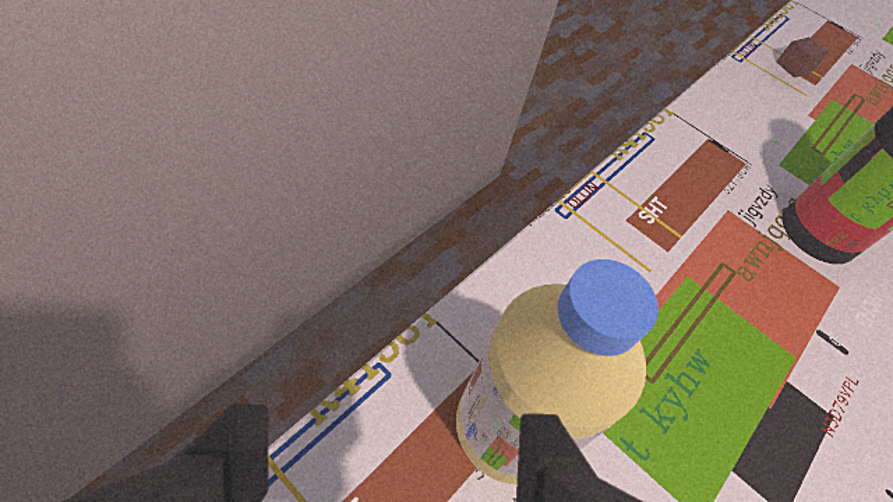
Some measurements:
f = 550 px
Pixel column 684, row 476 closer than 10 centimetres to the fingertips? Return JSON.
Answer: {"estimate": false}
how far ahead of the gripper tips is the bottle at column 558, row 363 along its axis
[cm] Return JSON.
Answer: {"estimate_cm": 5.8}
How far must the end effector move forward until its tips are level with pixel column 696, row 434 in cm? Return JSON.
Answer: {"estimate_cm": 16.3}
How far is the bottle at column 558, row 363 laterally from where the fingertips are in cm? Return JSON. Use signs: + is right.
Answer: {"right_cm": 5.2}
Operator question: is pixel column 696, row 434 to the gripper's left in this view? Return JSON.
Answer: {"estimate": false}
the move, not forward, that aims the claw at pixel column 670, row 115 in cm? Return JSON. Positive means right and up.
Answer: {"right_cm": 20.2, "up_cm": 12.4}
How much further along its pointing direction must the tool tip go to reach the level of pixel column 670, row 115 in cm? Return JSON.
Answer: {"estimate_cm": 34.4}
